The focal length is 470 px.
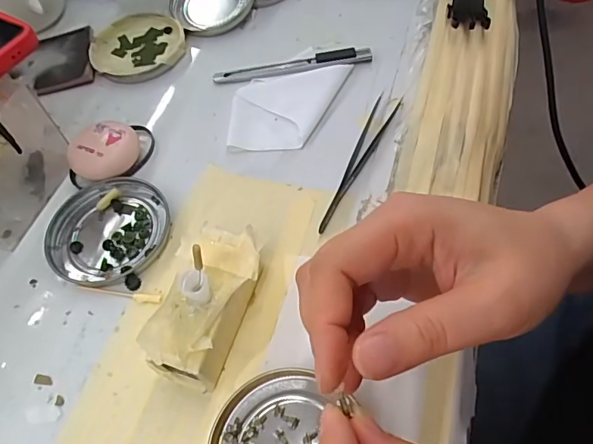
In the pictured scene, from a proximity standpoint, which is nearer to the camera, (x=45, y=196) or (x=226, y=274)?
(x=226, y=274)

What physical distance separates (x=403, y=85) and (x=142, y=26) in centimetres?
24.2

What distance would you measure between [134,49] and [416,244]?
34.2cm

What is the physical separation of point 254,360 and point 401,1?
1.082 ft

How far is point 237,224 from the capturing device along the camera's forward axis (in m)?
0.312

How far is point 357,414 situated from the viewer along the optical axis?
0.157 m

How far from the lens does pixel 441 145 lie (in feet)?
1.039

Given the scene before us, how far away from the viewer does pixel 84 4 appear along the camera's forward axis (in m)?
0.472

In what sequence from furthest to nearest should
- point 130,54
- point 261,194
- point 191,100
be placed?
point 130,54 > point 191,100 > point 261,194

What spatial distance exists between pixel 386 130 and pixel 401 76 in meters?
0.058

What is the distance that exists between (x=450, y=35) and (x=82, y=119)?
0.972ft

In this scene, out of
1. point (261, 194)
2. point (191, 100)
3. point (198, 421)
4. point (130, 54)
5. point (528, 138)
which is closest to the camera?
point (198, 421)

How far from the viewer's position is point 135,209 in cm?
32.5

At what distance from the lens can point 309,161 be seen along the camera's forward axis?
32.9cm

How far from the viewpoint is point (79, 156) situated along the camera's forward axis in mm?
327

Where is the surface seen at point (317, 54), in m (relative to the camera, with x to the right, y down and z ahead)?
(0.017, -0.133, 0.374)

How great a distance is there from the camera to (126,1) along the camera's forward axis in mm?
441

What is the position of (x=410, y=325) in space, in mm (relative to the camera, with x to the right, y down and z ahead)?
(40, 36, 162)

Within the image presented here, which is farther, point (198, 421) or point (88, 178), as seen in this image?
point (88, 178)

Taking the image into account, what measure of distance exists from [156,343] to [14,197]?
0.169 meters

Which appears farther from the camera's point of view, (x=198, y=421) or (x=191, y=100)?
(x=191, y=100)

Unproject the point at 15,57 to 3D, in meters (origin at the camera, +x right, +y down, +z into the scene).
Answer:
(-0.177, -0.104, 0.302)

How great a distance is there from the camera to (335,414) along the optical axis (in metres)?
0.157
